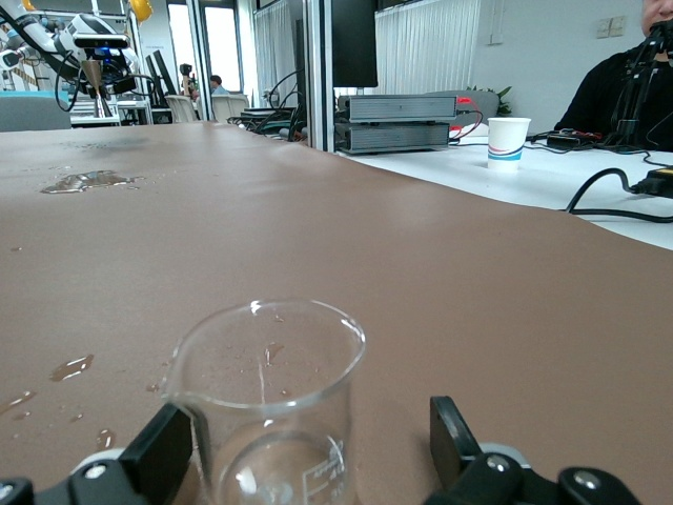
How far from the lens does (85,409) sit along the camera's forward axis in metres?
0.171

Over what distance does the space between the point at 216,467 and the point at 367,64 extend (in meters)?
1.126

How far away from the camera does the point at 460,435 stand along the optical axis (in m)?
0.120

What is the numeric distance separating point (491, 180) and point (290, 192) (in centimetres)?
31.7

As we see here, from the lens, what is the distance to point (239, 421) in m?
0.147

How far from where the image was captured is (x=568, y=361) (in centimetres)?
19.6

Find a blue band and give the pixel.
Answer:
(505, 157)

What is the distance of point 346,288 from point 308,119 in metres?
0.571

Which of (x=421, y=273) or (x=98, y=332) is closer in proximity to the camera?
(x=98, y=332)

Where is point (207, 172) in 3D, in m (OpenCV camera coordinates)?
(-0.216, -0.136, 0.669)

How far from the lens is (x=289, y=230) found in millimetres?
385

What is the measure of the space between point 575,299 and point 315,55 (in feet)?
2.044

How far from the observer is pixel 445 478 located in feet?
0.424

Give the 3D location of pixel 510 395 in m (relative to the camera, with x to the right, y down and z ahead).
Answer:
(0.075, 0.061, 0.176)

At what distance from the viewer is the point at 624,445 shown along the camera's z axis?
0.489 ft

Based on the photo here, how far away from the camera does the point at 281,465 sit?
13.8 centimetres

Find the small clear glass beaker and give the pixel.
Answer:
(265, 411)

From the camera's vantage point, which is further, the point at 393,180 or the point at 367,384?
the point at 393,180

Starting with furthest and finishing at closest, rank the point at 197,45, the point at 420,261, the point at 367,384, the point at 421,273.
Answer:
the point at 197,45, the point at 420,261, the point at 421,273, the point at 367,384
